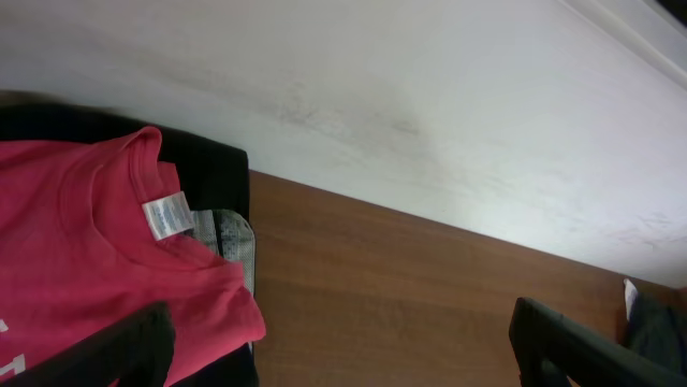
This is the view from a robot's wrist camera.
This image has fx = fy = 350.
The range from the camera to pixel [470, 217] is 61.4 cm.
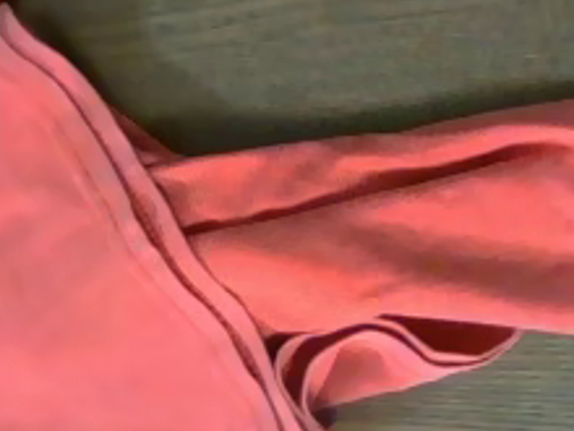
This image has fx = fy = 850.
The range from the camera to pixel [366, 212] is 27.2 cm.
